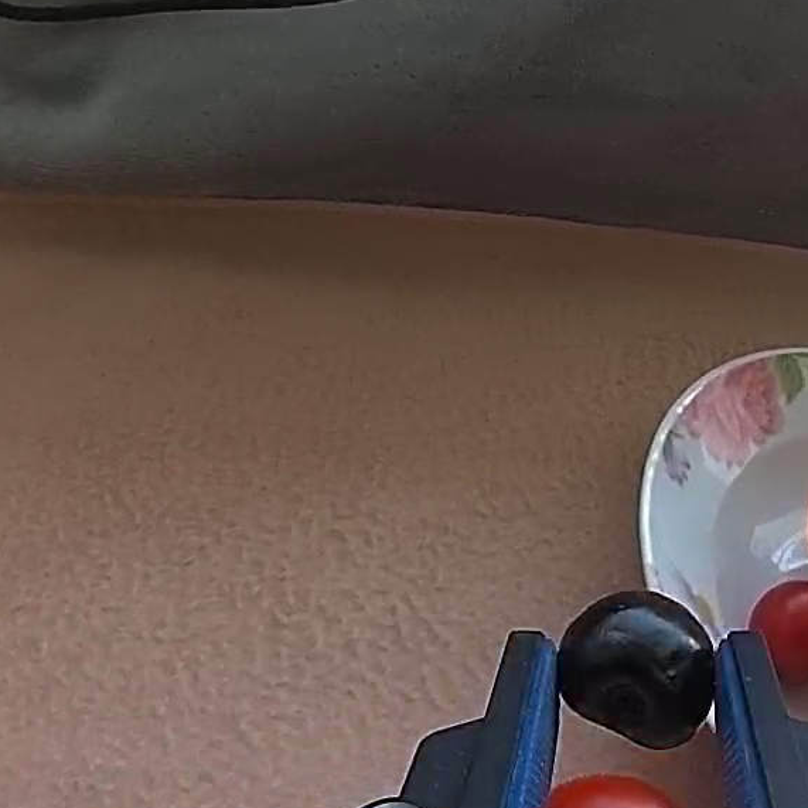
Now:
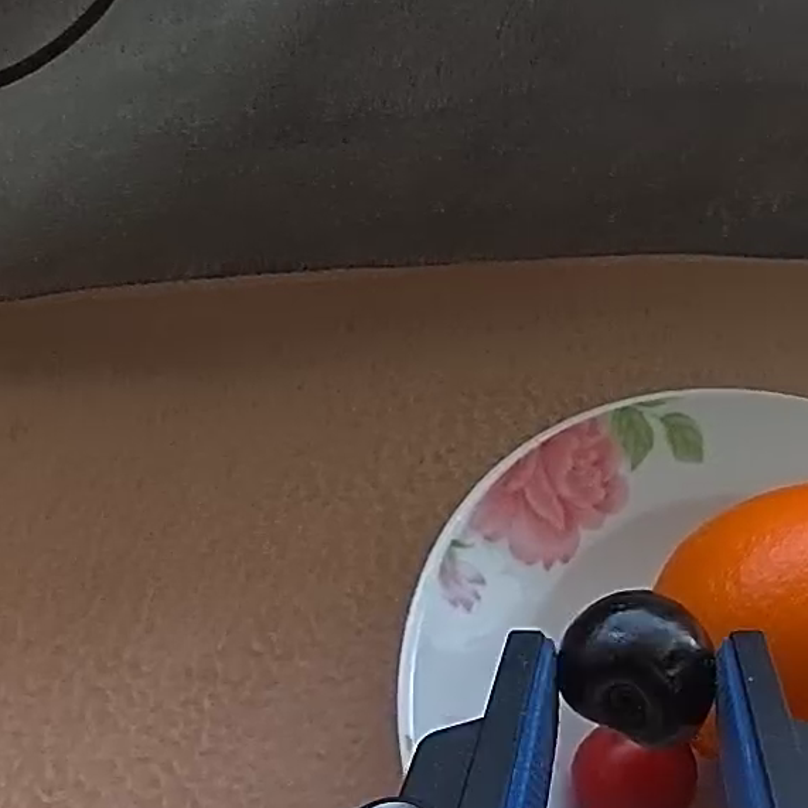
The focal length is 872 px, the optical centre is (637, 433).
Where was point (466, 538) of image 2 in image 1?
[678, 430]
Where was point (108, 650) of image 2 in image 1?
[344, 500]
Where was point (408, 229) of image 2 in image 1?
[606, 194]
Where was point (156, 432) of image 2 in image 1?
[377, 330]
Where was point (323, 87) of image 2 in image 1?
[576, 62]
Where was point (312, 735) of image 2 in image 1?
[531, 583]
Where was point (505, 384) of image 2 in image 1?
[671, 333]
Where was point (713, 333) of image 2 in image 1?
out of view
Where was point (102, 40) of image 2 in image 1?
out of view
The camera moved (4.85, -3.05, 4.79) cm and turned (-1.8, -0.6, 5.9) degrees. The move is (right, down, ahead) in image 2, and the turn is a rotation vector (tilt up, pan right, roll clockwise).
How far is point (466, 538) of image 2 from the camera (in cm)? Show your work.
Same point in image 1: (678, 430)
Lens distortion: small
Without the rotation = (678, 430) rotated by (1.8, 0.6, -5.9) degrees = (685, 398)
Disparity in x = 685 - 466 = 219 px
Pixels from centre = 685 - 637 = 48 px
Depth = (focal length · move right - pixels from centre · move ahead) / disparity = (872 · 4.85 - 48 · 4.79) / 219 = (4229.2 - 229.92) / 219 = 3999.28 / 219 = 18.3 cm
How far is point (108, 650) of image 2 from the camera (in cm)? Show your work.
Same point in image 1: (344, 500)
Lens distortion: too large to triangulate
Depth ≈ 16.5 cm
